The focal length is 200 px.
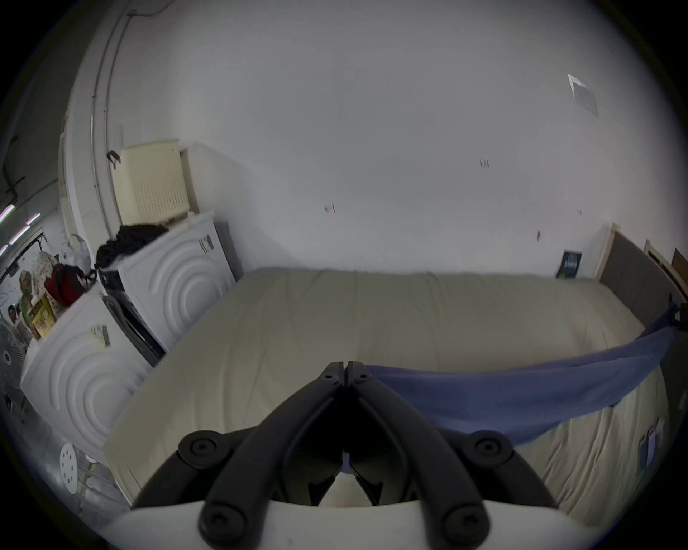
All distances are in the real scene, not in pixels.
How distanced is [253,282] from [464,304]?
84.6 cm

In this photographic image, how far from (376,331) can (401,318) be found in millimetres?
93

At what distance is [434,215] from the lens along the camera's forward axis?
29.60 inches

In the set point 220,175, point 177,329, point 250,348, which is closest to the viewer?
point 250,348

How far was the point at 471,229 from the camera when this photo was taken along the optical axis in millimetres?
737

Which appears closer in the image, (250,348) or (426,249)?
(250,348)

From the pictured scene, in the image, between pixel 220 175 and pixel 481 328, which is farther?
pixel 220 175

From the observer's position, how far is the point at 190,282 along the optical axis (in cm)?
75.9

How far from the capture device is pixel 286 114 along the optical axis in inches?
25.81

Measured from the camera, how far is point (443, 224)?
0.761m

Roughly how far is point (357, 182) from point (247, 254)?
735mm

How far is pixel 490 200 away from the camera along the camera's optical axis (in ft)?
2.140

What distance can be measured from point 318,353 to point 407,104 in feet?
2.915

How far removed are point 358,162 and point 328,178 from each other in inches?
5.66

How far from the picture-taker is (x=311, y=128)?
2.214 ft

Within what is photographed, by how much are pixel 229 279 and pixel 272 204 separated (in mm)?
491

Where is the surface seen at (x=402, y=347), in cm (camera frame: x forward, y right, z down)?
(48.5, 14.9, 18.4)

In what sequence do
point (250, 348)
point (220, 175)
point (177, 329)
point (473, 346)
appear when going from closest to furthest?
1. point (473, 346)
2. point (250, 348)
3. point (177, 329)
4. point (220, 175)

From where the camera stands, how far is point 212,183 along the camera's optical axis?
35.28 inches

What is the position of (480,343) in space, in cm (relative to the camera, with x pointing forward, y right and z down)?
(44.7, 36.3, 18.0)

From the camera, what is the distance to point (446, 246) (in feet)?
2.633

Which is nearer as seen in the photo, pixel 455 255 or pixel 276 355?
pixel 276 355

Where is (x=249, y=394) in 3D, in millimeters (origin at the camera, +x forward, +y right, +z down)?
(396, -223, 282)
